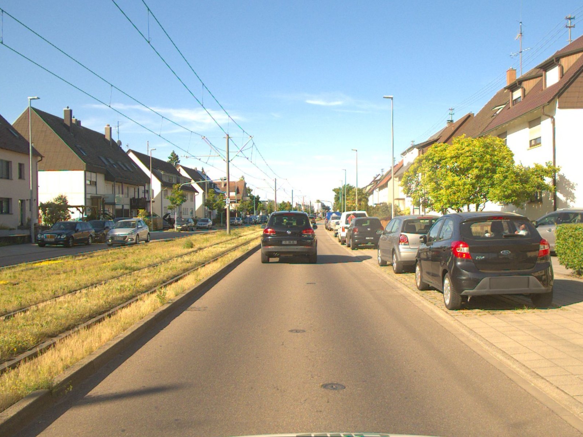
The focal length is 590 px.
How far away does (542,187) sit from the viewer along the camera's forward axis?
2582 cm

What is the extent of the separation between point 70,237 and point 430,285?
88.9 feet

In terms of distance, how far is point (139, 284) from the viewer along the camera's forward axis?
12.4m

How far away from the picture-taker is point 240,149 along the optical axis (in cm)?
4348

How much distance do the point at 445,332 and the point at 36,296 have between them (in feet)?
24.4

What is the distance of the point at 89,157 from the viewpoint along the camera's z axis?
65490mm

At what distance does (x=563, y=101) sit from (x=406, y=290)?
19254 mm

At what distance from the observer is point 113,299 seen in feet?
34.1

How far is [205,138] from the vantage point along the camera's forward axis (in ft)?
143

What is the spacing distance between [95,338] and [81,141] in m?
66.9

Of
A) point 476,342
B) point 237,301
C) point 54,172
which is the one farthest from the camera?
point 54,172

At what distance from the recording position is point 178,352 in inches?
263

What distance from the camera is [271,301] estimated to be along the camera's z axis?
417 inches

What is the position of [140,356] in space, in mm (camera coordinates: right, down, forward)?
(-1657, 1448, 6550)

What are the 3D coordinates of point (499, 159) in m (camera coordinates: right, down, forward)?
(9.37, -2.55, 26.23)

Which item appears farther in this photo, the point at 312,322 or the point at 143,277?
the point at 143,277

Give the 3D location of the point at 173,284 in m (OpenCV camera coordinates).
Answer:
(-2.41, 1.30, 12.15)

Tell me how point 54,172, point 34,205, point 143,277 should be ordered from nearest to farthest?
point 143,277, point 34,205, point 54,172

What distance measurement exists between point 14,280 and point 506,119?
27.2 m

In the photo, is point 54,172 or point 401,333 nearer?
point 401,333

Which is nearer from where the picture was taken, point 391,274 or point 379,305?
point 379,305

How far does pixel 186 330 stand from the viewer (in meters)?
7.85

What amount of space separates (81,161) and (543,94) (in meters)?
47.8
